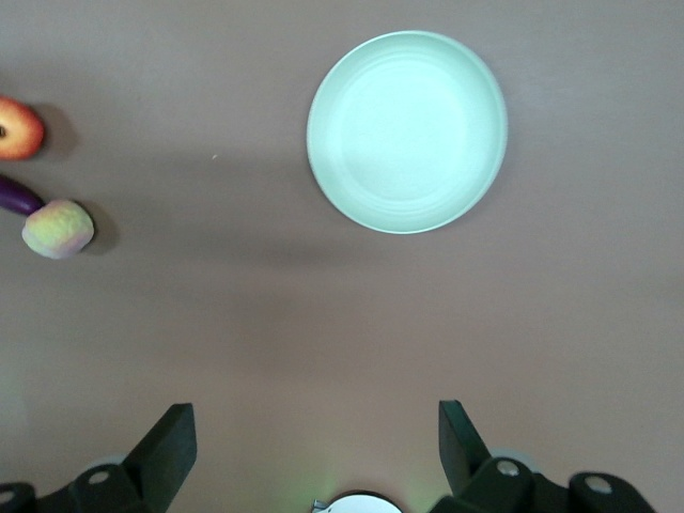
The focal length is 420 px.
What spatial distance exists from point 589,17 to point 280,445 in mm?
702

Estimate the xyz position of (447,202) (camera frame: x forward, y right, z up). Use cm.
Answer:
(50.1, 12.4, 6.7)

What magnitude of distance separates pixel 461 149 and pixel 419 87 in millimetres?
86

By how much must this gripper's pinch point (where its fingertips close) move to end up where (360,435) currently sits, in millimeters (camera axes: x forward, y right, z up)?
(473, 35, -214)

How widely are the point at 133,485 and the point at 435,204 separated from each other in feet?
1.480

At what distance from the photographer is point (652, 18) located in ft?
1.402

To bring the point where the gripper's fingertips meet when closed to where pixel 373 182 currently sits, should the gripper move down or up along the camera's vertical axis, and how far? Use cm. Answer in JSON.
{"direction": "up", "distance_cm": 15.3}

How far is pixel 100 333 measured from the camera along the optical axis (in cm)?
64.3

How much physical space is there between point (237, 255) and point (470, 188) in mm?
318

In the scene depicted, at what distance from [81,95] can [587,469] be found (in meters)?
0.875

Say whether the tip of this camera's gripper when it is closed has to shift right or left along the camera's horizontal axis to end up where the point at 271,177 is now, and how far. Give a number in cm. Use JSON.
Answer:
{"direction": "left", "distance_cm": 8.3}

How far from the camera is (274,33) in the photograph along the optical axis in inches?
18.85

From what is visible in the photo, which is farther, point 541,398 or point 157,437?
point 541,398

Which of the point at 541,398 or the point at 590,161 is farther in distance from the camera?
the point at 541,398

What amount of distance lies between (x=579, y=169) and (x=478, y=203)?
0.120 m

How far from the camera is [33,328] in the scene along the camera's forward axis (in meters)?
0.658

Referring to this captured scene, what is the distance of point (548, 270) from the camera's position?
1.710 feet

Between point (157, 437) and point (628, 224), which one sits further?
point (628, 224)

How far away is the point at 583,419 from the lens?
579mm

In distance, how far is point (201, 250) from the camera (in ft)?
1.890

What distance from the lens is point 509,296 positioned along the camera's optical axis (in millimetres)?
539

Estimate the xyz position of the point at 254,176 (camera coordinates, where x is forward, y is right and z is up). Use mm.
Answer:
(534, -116, 105)

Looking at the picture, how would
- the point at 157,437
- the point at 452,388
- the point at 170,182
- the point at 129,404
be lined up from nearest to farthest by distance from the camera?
the point at 157,437
the point at 170,182
the point at 452,388
the point at 129,404

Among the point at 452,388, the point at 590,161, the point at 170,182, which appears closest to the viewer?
the point at 590,161

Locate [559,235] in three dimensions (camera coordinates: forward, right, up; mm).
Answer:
(506, 264, 28)

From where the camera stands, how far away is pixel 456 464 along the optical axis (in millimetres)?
125

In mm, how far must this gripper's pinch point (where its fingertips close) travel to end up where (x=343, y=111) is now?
399
